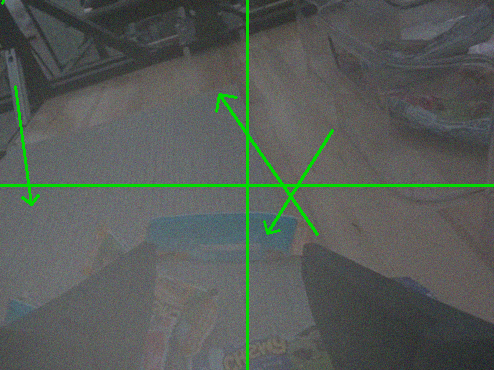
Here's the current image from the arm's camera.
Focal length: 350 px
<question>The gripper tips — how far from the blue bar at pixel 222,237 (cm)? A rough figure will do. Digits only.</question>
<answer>15</answer>
